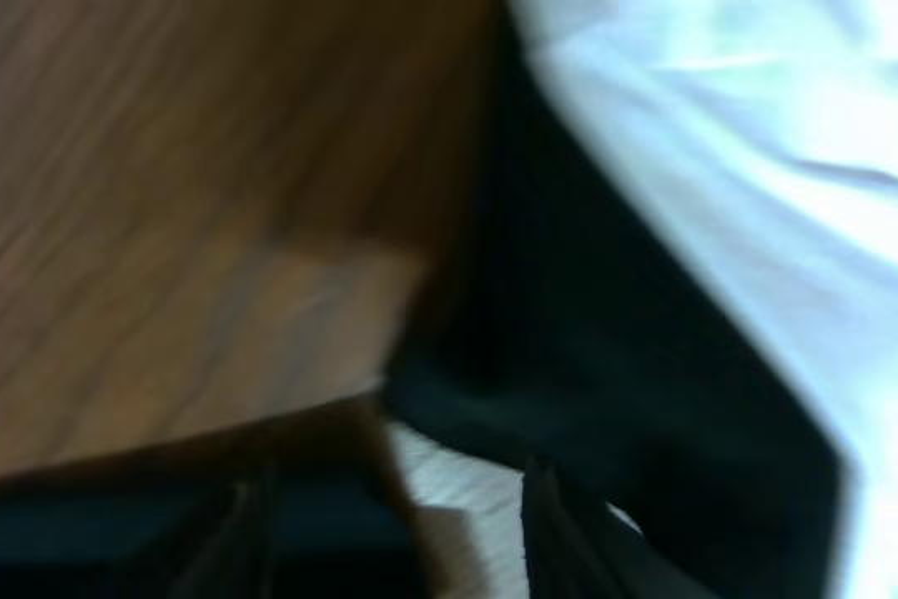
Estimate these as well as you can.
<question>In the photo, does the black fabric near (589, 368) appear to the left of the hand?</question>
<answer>no</answer>
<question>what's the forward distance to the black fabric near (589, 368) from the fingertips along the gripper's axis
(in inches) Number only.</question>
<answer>1.6</answer>
